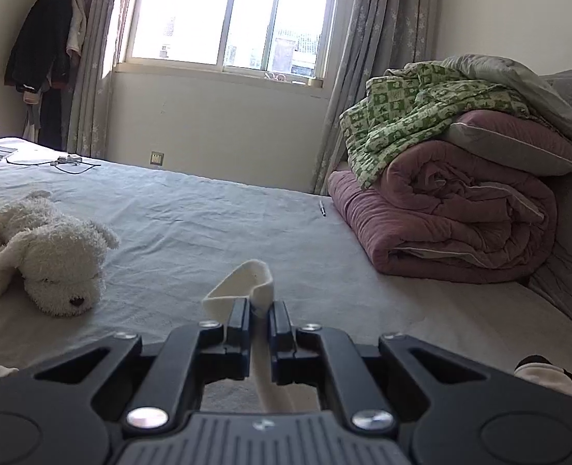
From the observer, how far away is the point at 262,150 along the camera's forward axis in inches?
91.77

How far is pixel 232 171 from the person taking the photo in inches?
93.24

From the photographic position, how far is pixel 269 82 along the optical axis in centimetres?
223.7

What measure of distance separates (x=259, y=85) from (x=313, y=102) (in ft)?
1.148

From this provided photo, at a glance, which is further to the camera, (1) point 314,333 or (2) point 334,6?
(2) point 334,6

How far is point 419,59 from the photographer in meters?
2.087

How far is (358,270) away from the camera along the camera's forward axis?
0.789 m

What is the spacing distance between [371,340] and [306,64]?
2.208m

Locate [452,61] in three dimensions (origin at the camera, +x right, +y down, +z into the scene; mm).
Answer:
(488, -483, 957)

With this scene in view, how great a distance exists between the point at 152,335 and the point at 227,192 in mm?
823

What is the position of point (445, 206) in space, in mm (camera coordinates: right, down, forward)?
(353, -54, 799)

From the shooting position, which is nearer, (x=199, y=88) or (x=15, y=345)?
(x=15, y=345)

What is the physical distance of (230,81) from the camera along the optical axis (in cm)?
222.8

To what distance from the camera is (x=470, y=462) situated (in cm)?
4.5

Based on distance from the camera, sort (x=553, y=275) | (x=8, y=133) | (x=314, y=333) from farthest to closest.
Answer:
(x=8, y=133)
(x=553, y=275)
(x=314, y=333)

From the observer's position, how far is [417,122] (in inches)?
32.71

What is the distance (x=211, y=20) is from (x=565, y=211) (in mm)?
2291

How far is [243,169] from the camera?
236.4 cm

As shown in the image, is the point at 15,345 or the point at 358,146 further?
the point at 358,146

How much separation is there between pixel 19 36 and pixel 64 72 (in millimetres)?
400

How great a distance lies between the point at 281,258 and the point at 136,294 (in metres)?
0.326

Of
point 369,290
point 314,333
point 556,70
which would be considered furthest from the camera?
point 556,70

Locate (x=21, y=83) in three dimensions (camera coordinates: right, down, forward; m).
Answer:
(-1.555, -0.873, 1.762)
